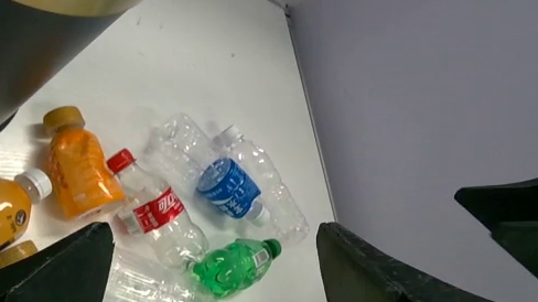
### Someone sees this photo reflected in a mirror. Which half, right or left, should they look at to find the white cap located at (34, 181)? Answer in JSON.
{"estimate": "right"}

### If only the left half of the picture were kept, would the white cap located at (34, 181) be cropped out? Answer in JSON.
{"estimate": "no"}

